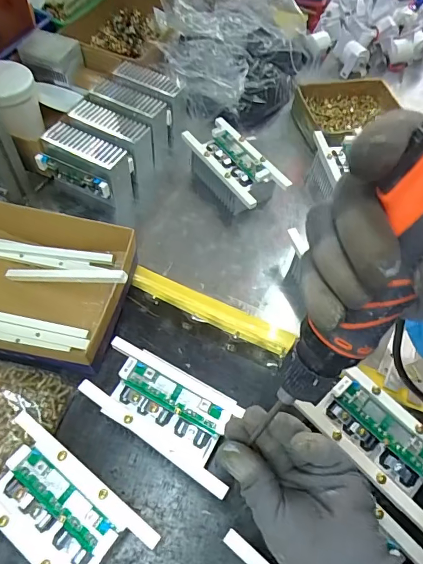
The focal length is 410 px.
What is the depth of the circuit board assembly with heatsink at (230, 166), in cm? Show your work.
Opposite edges: (186, 130), (261, 204)
True size: about 16.6 cm
Size in pixels = sqrt((261 - 186)^2 + (204 - 130)^2) = 105 px
Depth = focal length * true size / size in pixels = 410 * 16.6 / 105 = 64.8 cm
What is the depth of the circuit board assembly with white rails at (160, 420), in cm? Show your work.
Opposite edges: (82, 382), (228, 491)
True size: about 18.8 cm
Size in pixels = sqrt((228 - 82)^2 + (491 - 382)^2) = 182 px
Depth = focal length * true size / size in pixels = 410 * 18.8 / 182 = 42.4 cm
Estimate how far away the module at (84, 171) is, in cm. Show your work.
Opposite edges: (41, 137), (132, 187)
True size: about 15.4 cm
Size in pixels = sqrt((132 - 41)^2 + (187 - 137)^2) = 104 px
Depth = focal length * true size / size in pixels = 410 * 15.4 / 104 = 60.7 cm
